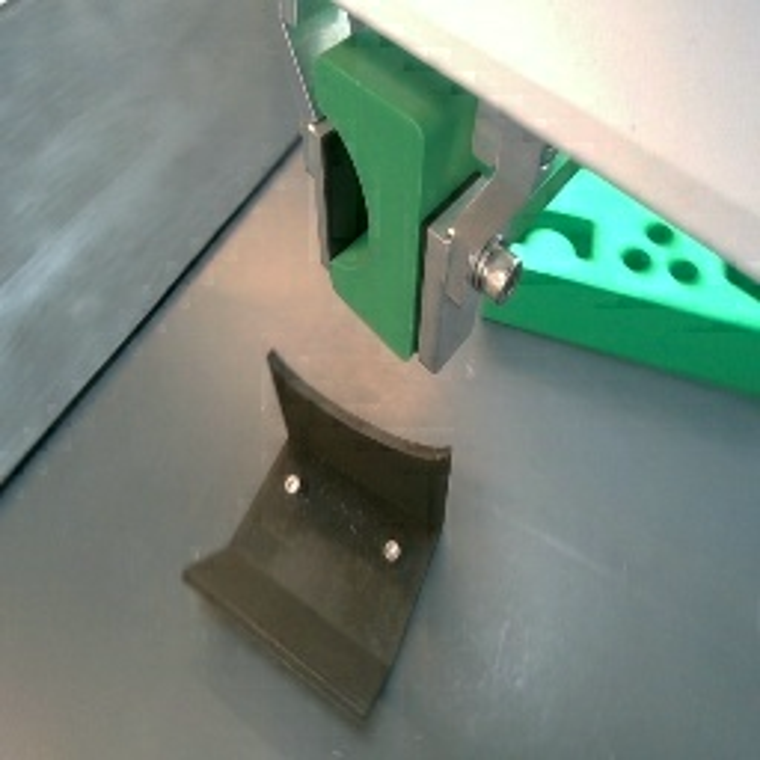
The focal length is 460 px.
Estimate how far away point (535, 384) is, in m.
0.35
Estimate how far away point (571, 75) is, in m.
0.07
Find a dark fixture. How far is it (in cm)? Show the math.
Pixel: (328, 538)
Edge pixels: (250, 510), (422, 576)
Size in the image = sqrt((422 - 250)^2 + (576 - 510)^2) = 184 px
Physical size ≈ 11.8 cm
Distance from the camera = focal length * physical size / size in the image = 460 * 11.8 / 184 = 29.5 cm
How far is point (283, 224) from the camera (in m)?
0.46
